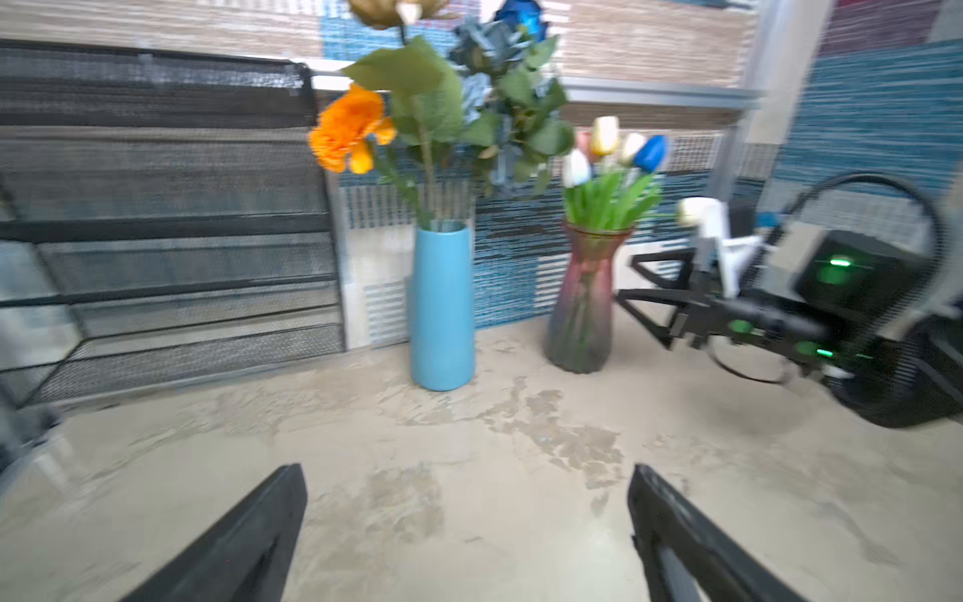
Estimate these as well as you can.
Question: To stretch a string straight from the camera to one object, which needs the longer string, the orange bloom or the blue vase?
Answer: the blue vase

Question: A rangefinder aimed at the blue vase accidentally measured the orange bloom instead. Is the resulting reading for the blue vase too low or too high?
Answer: too low

